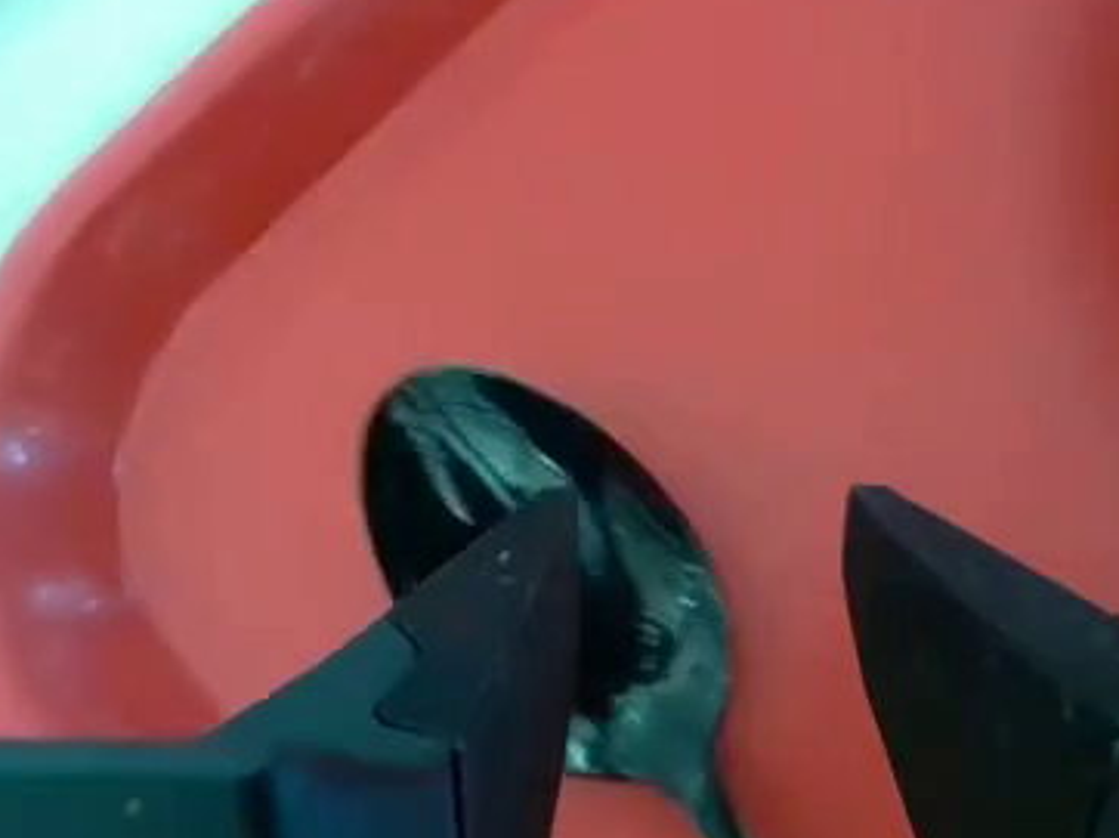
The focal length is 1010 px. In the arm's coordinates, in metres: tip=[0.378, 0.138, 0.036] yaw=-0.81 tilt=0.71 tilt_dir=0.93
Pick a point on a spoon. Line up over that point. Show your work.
Spoon: at (480, 443)
Where the gripper would land: (730, 591)
Offset right in the picture ≈ -0.035 m
Offset up in the picture ≈ 0.021 m
Picture right, in the arm's axes = (cos(yaw), sin(yaw)) = (cos(-0.81), sin(-0.81)) = (0.689, -0.724)
Picture up, in the arm's axes = (-sin(yaw), cos(yaw)) = (0.724, 0.689)
Move = offset right × picture right + offset up × picture up = -0.035 × (0.689, -0.724) + 0.021 × (0.724, 0.689) = (-0.009, 0.040) m
Goal = tip + move = (0.378, 0.138) + (-0.009, 0.040) = (0.369, 0.178) m
Length of the move = √((-0.009)² + 0.040²) = 0.041 m
Lined up before moving (within 0.02 m)? 0.041 ≥ 0.02, so no
